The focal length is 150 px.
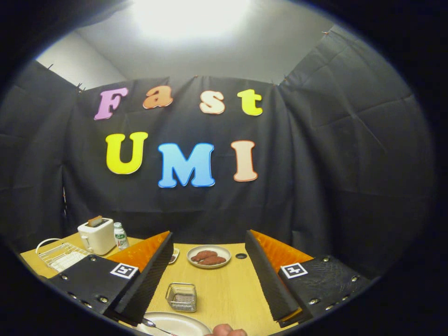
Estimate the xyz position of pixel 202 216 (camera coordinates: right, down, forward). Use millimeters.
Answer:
(-131, 337, 891)

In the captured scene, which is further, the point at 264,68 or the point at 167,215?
the point at 264,68

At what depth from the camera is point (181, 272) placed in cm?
44.7

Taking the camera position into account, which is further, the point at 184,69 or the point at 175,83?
the point at 184,69

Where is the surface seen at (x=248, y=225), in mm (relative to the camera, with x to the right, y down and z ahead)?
(164, 429, 935)

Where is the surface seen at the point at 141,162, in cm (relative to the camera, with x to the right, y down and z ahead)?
(-51.2, -4.3, 84.5)

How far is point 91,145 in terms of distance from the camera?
0.766 meters

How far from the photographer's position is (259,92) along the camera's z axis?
3.532 feet

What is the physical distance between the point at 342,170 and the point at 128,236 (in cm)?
131.9

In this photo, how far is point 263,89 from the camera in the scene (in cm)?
108.7

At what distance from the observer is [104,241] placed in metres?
0.448

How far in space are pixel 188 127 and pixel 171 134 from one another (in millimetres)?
125

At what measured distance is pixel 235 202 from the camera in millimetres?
942

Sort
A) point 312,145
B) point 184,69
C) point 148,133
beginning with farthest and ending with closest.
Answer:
point 184,69
point 148,133
point 312,145

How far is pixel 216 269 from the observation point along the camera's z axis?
0.493 metres

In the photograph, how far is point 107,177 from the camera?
77.7cm

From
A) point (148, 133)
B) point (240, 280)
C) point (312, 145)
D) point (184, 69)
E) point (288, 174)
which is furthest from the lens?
point (184, 69)

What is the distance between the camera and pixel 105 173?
776mm

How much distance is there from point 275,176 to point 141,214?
908 millimetres

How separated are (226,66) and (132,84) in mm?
886

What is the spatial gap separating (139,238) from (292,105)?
148.8cm

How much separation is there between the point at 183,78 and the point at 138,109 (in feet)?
1.463
